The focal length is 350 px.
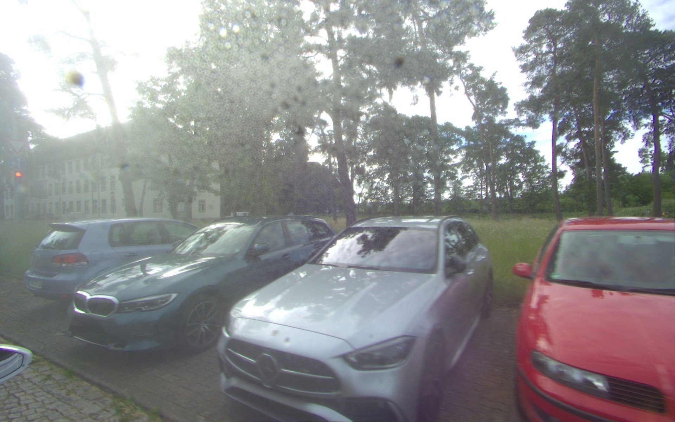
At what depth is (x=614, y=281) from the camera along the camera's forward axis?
3543 millimetres

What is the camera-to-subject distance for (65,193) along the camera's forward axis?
213 ft

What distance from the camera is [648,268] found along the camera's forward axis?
11.3 ft

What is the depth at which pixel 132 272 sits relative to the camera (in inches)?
163

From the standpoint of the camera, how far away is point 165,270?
393 cm

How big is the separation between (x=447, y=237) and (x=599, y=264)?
5.39ft

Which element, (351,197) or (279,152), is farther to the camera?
(279,152)

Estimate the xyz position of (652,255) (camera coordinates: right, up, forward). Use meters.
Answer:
(3.66, -0.43, 4.01)

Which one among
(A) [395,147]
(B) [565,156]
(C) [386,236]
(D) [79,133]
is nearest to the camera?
(C) [386,236]

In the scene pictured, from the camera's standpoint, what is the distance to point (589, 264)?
3.73 metres

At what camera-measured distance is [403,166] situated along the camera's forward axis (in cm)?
4855

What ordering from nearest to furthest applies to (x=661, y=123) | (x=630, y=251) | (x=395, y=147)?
1. (x=630, y=251)
2. (x=395, y=147)
3. (x=661, y=123)

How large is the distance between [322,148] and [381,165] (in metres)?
46.9

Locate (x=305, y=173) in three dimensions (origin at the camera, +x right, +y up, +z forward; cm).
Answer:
(-91, 121, 979)

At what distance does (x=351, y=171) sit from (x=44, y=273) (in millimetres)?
10189

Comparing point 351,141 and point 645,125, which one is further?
point 645,125

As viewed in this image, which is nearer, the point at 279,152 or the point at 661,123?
the point at 279,152

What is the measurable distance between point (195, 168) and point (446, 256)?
27695mm

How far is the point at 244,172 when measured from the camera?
25.1 meters

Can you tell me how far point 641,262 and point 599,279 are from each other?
990 mm

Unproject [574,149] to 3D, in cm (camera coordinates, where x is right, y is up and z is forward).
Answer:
(3089, 853, 4513)

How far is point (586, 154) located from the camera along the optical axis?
136 ft

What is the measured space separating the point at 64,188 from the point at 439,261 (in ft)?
266
